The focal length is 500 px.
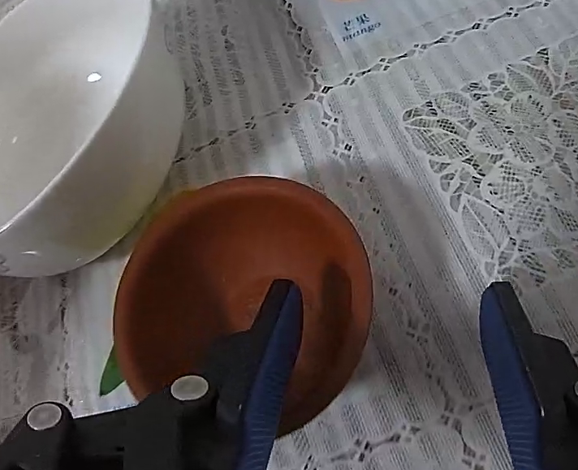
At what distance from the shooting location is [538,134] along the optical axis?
13.8 centimetres

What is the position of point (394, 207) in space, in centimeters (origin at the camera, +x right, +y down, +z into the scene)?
(3.2, -0.8, 14.9)

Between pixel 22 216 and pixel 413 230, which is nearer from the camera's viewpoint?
pixel 22 216

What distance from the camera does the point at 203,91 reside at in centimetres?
20.1

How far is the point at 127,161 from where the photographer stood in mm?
138

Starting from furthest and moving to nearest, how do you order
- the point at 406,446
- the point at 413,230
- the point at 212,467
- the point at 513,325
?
the point at 413,230
the point at 406,446
the point at 513,325
the point at 212,467

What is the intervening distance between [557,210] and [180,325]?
11.0 centimetres

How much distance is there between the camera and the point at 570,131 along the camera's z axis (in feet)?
0.439

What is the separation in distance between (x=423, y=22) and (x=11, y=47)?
17.8 cm

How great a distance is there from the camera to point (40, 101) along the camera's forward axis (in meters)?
0.201

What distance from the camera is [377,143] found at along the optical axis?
0.161 meters

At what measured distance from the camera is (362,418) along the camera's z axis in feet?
0.416

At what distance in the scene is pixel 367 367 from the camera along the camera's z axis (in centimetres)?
13.2

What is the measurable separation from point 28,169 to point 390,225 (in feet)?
0.519

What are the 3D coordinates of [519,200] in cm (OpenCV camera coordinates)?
(6.6, -0.9, 13.3)

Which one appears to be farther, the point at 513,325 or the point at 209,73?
the point at 209,73

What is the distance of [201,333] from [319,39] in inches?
4.89

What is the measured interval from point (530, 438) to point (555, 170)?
90 millimetres

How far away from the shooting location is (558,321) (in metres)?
0.115

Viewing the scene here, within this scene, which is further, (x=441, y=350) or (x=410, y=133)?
(x=410, y=133)

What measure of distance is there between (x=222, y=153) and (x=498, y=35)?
111 millimetres

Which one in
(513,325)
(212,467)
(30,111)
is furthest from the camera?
(30,111)

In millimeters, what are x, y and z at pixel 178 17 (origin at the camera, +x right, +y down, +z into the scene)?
(-60, -106, 231)
